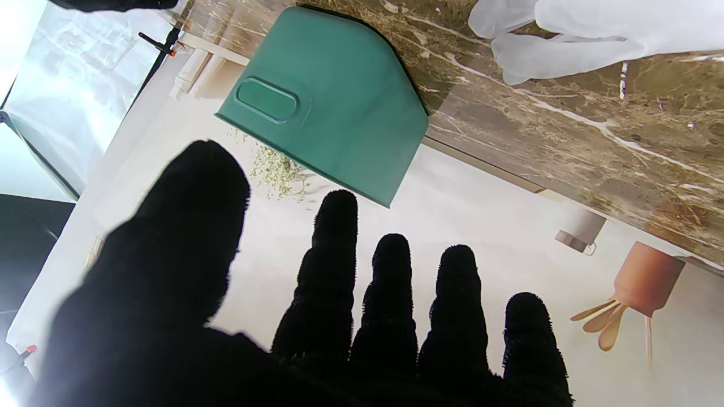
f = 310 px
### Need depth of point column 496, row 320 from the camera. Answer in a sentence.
It's about 54.0 centimetres away.

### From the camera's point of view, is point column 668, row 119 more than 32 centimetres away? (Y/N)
N

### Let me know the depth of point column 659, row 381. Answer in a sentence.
Its depth is about 44.2 centimetres.

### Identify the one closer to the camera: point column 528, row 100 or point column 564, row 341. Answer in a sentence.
Point column 528, row 100 is the nearer one.

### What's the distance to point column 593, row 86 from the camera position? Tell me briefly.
Roughly 21.1 centimetres from the viewpoint.

